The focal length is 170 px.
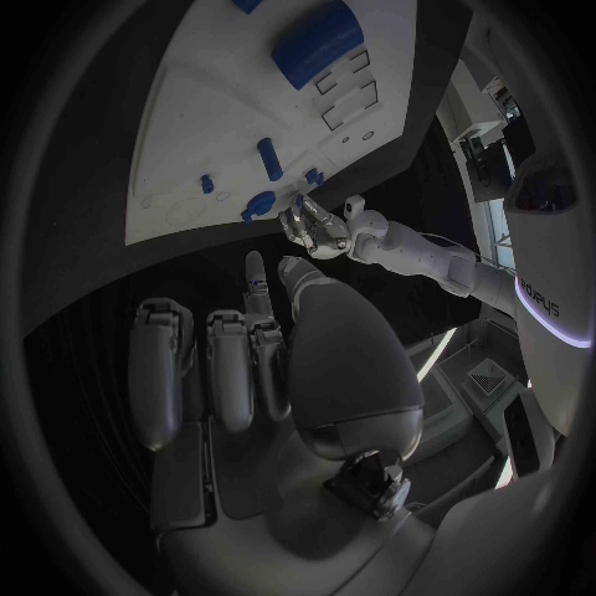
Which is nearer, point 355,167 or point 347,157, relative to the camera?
point 347,157

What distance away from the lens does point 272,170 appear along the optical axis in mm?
157

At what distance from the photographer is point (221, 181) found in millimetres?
187

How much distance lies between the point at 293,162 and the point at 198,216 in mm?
173

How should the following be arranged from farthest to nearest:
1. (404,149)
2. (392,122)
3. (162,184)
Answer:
(404,149) > (392,122) > (162,184)

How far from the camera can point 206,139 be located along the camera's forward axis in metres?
0.113

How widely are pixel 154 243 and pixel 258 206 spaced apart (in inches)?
8.01

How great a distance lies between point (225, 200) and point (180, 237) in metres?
0.113

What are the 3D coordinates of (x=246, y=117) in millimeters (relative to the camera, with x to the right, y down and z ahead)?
(-44, -128, 115)

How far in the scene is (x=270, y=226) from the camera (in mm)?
533

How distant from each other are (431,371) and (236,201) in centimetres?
301.1

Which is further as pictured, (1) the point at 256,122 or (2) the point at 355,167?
(2) the point at 355,167

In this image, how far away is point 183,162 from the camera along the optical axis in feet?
0.387

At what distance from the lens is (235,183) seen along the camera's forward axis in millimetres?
211

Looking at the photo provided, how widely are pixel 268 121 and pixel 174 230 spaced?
0.680 ft

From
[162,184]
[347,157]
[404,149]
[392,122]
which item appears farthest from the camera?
[404,149]

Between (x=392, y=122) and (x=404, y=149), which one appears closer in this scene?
(x=392, y=122)

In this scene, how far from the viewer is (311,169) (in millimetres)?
284

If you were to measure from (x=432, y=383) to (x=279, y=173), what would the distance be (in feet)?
9.630

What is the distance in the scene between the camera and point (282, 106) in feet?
0.405

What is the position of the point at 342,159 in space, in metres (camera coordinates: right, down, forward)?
(0.096, -0.223, 0.295)

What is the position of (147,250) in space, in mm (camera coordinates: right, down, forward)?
(-262, -64, 224)

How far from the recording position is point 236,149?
0.146 meters
